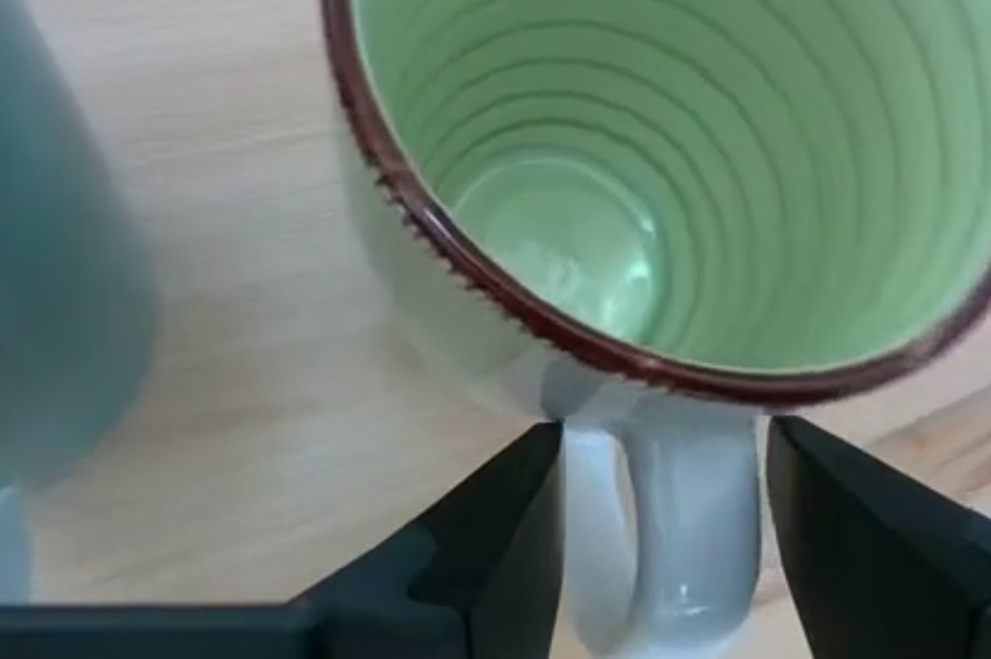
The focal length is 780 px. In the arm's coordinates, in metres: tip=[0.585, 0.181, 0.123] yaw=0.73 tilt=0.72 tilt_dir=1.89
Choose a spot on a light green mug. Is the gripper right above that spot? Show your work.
Light green mug: at (684, 96)
Spot straight below the gripper: (664, 453)
Error right in the image ~ 0.013 m
Error up in the image ~ 0.070 m
Image right, in the arm's axes = (cos(yaw), sin(yaw)) = (cos(0.73), sin(0.73)) = (0.745, 0.667)
Image up, in the arm's axes = (-sin(yaw), cos(yaw)) = (-0.667, 0.745)
Move = error right * image right + error up * image up = 0.013 * (0.745, 0.667) + 0.070 * (-0.667, 0.745) = (-0.037, 0.061) m
Target = tip + move = (0.585, 0.181) + (-0.037, 0.061) = (0.548, 0.242) m
Distance to move = sqrt((-0.037)**2 + 0.061**2) = 0.071 m
Lined up (within 0.02 m)? 0.071 >= 0.02, so no
